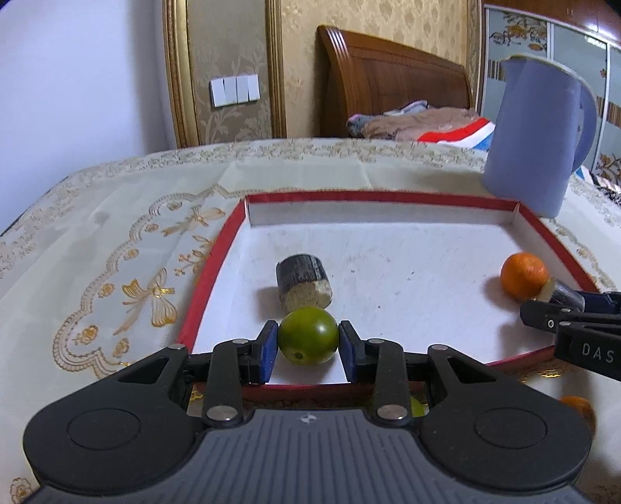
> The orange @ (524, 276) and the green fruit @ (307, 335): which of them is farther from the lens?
orange
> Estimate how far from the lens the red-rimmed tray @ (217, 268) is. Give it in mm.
203
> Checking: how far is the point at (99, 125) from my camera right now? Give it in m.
0.604
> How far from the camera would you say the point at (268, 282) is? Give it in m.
0.224
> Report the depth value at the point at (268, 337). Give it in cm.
12.1
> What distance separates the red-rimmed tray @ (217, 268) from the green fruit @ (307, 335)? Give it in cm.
9.9
